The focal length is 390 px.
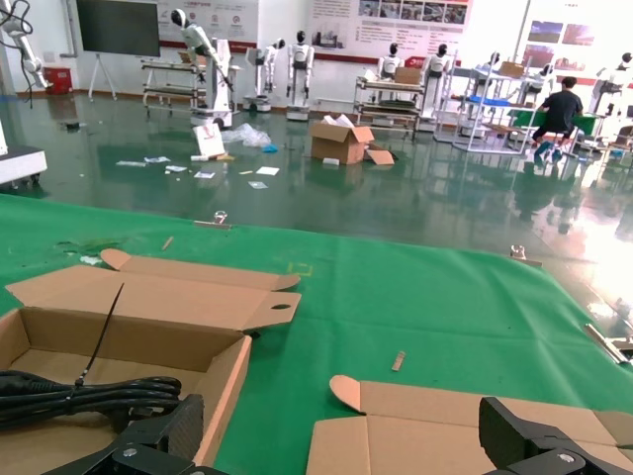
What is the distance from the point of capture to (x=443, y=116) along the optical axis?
5184 millimetres

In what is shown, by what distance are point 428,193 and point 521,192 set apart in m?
1.01

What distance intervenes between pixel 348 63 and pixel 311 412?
569.9 centimetres

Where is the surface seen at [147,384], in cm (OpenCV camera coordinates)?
(-14.6, 12.3, 32.9)

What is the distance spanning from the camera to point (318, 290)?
22.49 inches

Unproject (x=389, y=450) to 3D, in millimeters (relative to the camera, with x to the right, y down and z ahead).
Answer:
(59, 177, 324)

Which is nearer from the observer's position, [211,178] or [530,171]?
[211,178]

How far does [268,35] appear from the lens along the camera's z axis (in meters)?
5.43

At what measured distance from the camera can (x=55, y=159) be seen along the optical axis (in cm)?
344.8

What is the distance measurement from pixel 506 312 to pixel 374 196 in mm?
2919

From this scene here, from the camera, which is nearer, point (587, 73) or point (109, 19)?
point (587, 73)

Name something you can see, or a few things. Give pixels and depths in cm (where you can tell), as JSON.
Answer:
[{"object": "cable", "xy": [90, 390]}, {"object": "plain lid", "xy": [445, 435], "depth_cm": 34.7}]

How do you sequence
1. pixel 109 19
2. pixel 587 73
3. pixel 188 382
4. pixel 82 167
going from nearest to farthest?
pixel 188 382 < pixel 82 167 < pixel 587 73 < pixel 109 19

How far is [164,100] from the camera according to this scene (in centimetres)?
576.5

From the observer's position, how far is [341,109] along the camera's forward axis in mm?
5593

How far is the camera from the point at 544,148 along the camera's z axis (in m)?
4.80

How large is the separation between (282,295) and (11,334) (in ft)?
0.97

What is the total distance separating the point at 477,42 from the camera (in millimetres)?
5041
